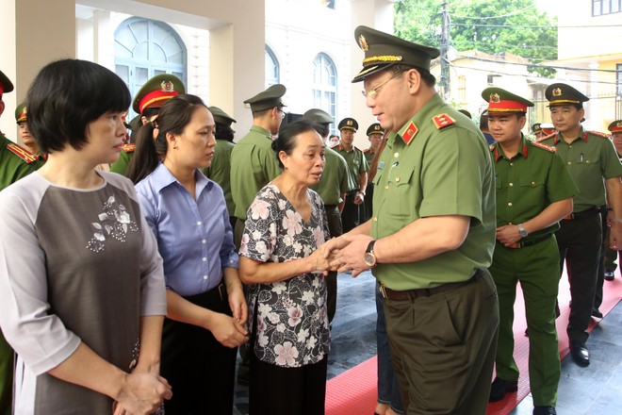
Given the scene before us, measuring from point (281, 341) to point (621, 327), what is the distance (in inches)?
146

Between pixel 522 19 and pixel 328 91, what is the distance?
17.4m

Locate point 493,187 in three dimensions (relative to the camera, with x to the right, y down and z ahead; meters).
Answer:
(0.66, -0.07, 1.72)

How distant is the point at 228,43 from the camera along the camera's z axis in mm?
6023

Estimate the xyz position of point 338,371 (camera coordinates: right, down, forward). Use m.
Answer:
(0.19, 1.12, 3.25)

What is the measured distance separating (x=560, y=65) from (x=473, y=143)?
864 inches

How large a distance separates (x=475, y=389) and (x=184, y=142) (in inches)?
55.1

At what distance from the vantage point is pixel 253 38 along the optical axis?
6.21m

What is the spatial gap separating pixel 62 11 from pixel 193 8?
1.51 metres

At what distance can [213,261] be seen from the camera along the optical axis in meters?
1.77

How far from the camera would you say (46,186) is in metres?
1.09

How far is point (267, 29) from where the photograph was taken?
40.5 ft

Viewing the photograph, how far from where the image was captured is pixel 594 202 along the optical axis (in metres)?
3.55

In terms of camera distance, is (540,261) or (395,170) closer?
(395,170)

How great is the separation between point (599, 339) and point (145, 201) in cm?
386

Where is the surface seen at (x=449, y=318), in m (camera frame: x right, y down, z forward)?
(0.46, 0.37, 1.59)

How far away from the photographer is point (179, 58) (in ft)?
34.6

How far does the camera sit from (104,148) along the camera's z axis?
117 centimetres

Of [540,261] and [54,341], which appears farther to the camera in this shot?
[540,261]

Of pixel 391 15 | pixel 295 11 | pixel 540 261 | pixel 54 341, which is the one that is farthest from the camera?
pixel 295 11

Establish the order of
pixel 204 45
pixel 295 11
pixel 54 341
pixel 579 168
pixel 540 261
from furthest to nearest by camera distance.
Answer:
pixel 295 11
pixel 204 45
pixel 579 168
pixel 540 261
pixel 54 341

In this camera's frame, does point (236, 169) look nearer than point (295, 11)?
Yes

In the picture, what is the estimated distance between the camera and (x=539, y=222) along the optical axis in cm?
257
